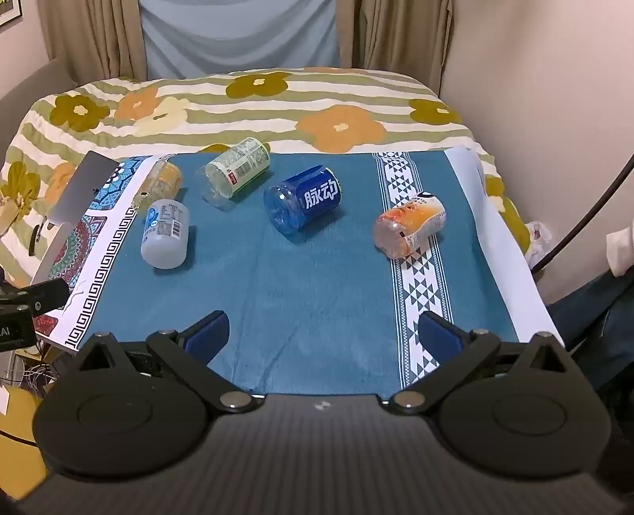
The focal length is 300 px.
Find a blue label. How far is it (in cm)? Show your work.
Location: (317, 192)
Edge pixels: (305, 170), (325, 210)
Apparent span = √((325 - 305)² + (210 - 170)²) = 45 px
Actual span ≈ 5.9 cm
Distance from the camera = focal length × actual span / apparent span = 300 × 5.9 / 45 = 39.3 cm
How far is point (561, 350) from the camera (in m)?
0.062
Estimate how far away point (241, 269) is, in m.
0.355
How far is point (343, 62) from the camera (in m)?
1.370
